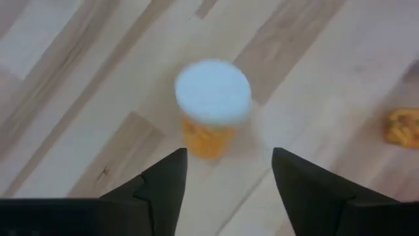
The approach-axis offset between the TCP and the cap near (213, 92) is 26mm.
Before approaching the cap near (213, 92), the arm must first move 9mm left and 27mm up.
